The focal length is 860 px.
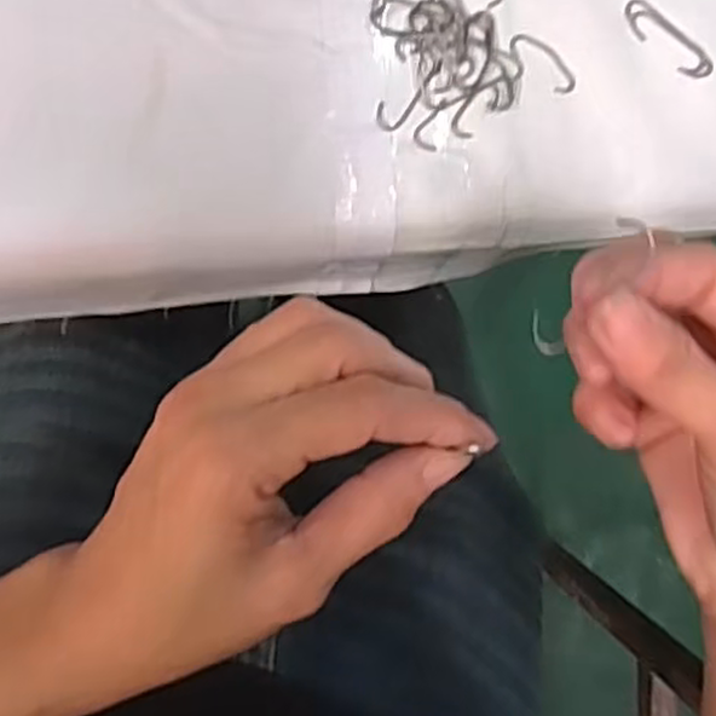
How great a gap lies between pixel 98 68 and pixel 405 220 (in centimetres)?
13.6

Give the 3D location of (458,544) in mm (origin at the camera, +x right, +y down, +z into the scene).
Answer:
(51, 93, 449)

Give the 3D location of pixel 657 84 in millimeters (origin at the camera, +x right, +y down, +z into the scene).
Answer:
(127, -117, 356)

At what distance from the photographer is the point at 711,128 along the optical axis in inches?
14.37

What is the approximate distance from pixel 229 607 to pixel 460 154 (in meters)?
0.201

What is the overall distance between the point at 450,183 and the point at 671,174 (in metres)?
0.098

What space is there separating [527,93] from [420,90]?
0.151 feet

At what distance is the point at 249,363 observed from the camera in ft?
0.792

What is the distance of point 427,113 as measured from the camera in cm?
34.1

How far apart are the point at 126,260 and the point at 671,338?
0.218 metres

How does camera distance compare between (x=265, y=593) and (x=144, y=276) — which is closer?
(x=265, y=593)

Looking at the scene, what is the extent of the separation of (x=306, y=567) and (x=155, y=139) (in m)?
0.182

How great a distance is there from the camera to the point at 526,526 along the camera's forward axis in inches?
20.21

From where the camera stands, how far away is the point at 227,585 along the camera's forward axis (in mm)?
230

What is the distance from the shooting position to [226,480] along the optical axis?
0.221m

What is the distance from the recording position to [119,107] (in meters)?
0.324

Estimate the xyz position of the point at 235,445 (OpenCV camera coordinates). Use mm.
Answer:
(-31, 22, 221)

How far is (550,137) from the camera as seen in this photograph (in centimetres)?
35.1

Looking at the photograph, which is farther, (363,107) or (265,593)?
(363,107)

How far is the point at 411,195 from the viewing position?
1.138 feet
